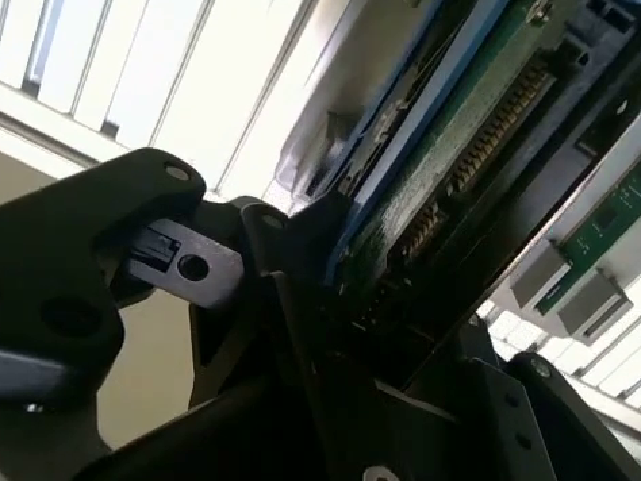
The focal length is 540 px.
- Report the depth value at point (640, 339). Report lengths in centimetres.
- approx. 32.3 cm
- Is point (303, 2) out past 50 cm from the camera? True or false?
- false
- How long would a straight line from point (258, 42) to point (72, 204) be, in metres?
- approx. 0.190 m
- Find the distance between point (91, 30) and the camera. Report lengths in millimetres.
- approx. 266 mm
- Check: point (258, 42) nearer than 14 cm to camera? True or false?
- false
